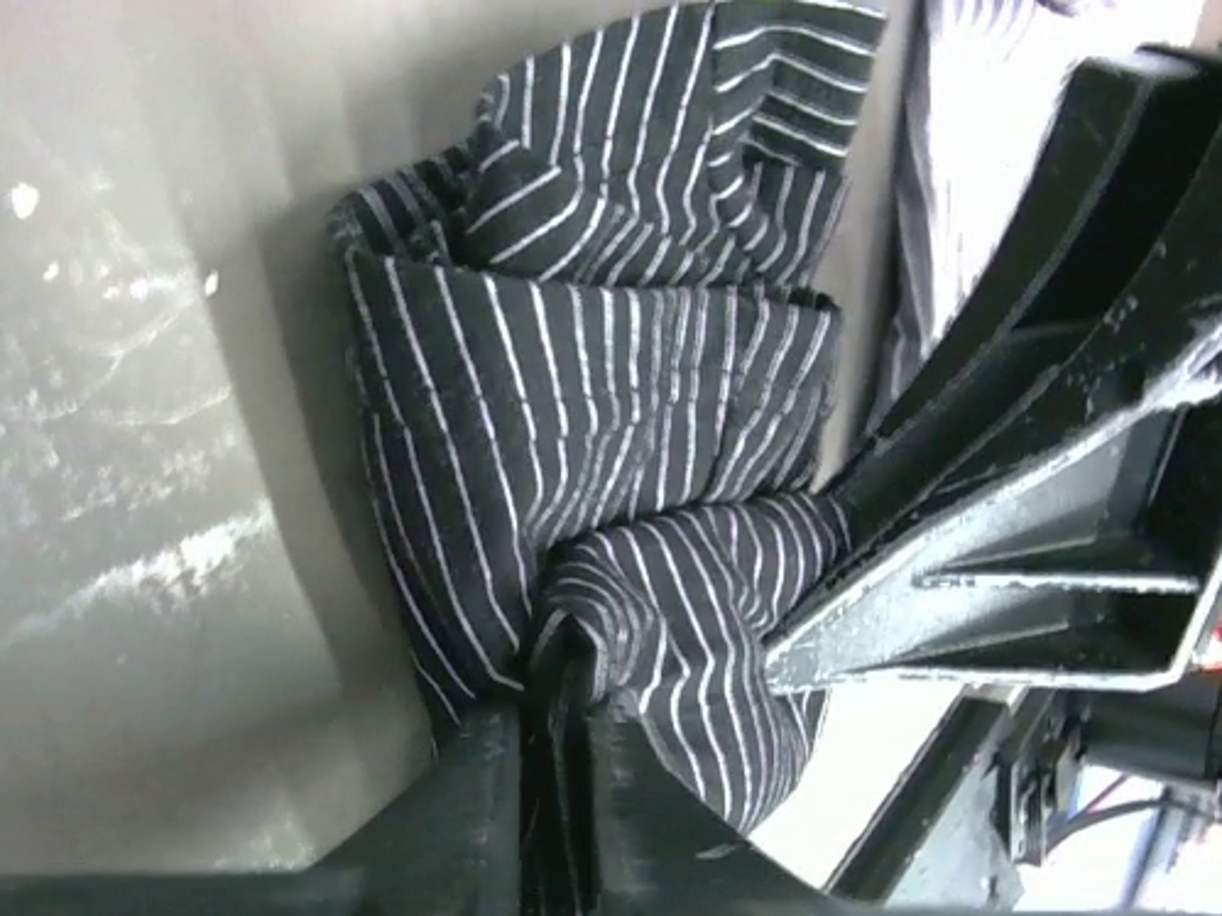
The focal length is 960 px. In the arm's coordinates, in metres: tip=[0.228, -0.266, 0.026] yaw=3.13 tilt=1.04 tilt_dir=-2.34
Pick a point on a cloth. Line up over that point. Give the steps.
Cloth: pixel (596, 341)
Going straight down, the gripper lands at: (481, 689)
Offset right in the picture ~ -0.002 m
Offset up in the picture ~ 0.055 m
Picture right, in the arm's axes = (cos(yaw), sin(yaw)) = (cos(3.13), sin(3.13)) = (-1.000, 0.012)
Picture up, in the arm's axes = (-sin(yaw), cos(yaw)) = (-0.012, -1.000)
Move = offset right * picture right + offset up * picture up = -0.002 * (-1.000, 0.012) + 0.055 * (-0.012, -1.000) = (0.001, -0.055) m
Target = tip + move = (0.228, -0.266) + (0.001, -0.055) = (0.229, -0.321) m
Length of the move = sqrt(0.001**2 + (-0.055)**2) = 0.055 m
Lined up already (within 0.02 m)? 0.055 >= 0.02, so no
